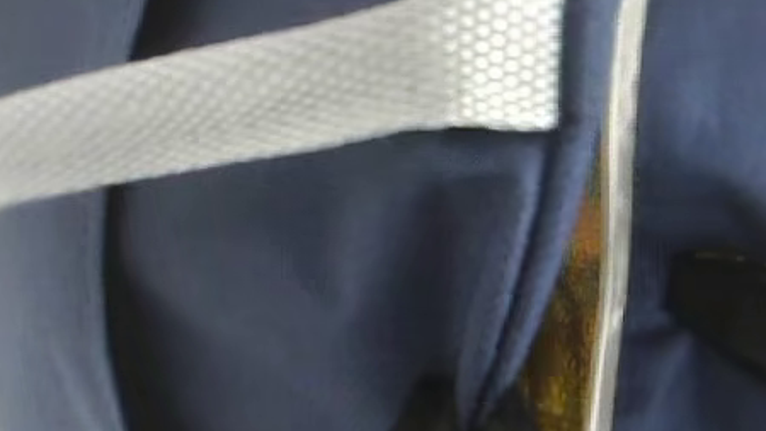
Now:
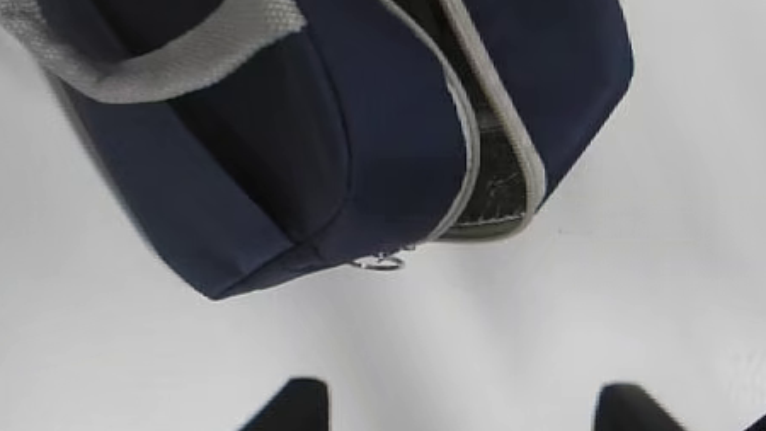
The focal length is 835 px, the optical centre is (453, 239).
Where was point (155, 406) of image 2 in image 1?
out of view
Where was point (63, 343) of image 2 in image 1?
out of view
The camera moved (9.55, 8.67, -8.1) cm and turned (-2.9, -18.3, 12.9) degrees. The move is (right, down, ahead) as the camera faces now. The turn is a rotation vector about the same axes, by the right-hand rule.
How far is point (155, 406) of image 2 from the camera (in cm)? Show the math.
In image 1: out of view, so can't triangulate
Depth ≈ 40.9 cm
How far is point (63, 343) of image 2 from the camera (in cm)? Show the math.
In image 1: out of view, so can't triangulate
Depth ≈ 39.6 cm
